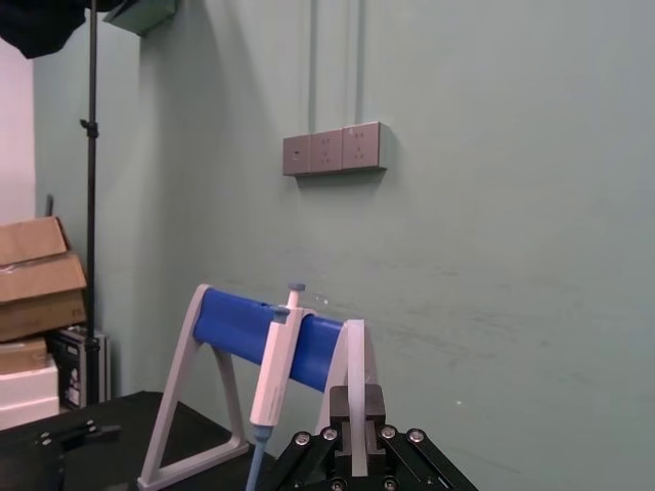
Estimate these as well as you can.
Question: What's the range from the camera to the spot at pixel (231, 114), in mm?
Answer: Its depth is about 1096 mm.

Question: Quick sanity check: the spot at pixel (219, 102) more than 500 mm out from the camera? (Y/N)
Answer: Y

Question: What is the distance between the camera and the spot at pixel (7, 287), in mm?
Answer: 1445 mm or so.

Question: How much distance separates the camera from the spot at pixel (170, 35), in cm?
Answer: That's 128.9 cm.

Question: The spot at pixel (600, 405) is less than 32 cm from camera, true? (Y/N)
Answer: N

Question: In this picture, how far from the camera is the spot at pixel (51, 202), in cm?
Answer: Estimated at 204.3 cm.

